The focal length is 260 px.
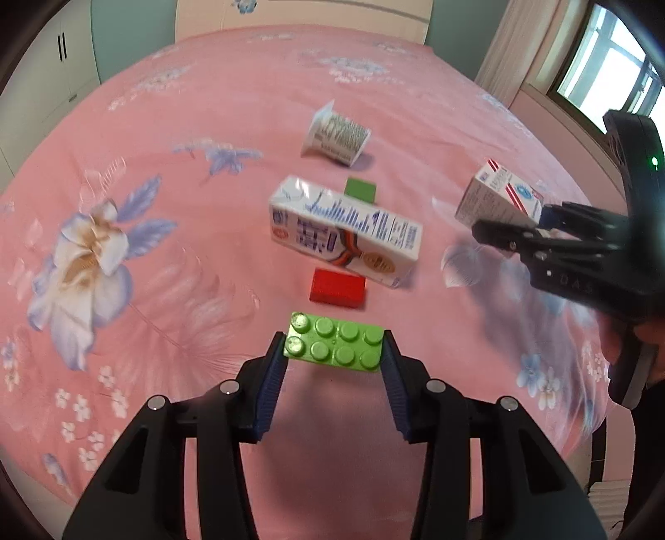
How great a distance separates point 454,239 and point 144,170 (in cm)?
38.2

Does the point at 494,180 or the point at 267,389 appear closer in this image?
the point at 267,389

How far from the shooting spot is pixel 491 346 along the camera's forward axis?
0.624 feet

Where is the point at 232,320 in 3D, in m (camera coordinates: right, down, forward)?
(-0.076, 0.033, 0.176)

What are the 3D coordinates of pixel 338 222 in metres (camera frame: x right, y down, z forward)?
(0.002, -0.039, 0.184)

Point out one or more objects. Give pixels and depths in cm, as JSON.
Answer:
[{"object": "dark green cube", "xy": [360, 189], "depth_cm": 23.5}, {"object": "red block", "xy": [338, 288], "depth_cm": 18.9}, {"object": "lime green studded brick", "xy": [335, 343], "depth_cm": 10.7}]

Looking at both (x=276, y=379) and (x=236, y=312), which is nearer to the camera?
(x=276, y=379)

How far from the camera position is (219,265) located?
0.644 feet

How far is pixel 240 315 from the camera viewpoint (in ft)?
0.586

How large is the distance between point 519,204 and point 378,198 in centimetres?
15.6

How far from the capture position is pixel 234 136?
0.285 meters

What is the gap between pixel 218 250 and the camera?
20.3cm

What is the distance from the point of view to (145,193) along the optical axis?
22.1 centimetres

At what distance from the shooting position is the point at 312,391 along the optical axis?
159 mm

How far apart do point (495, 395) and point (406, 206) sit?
0.691 ft

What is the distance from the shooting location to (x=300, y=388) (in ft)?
0.523

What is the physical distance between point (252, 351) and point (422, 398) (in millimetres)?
127

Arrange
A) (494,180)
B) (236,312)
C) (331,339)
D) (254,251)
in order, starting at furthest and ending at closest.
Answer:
(254,251) → (236,312) → (494,180) → (331,339)
